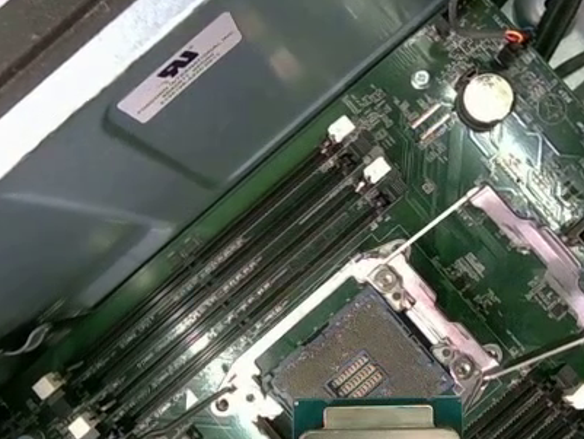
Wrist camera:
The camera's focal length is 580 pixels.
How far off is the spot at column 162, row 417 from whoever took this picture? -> 23.3 centimetres.
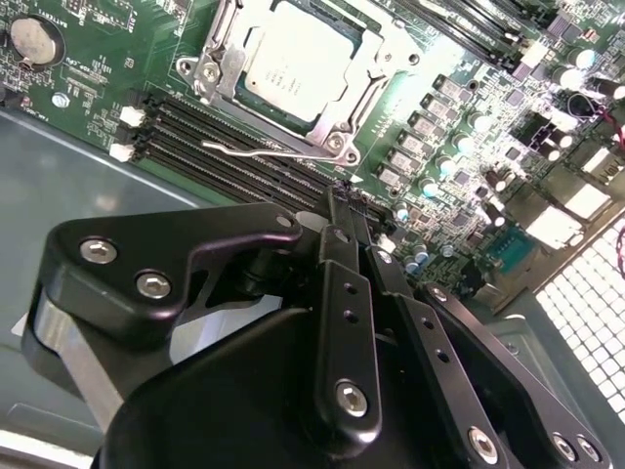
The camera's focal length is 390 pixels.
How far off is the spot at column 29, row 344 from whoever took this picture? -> 7.7 centimetres.
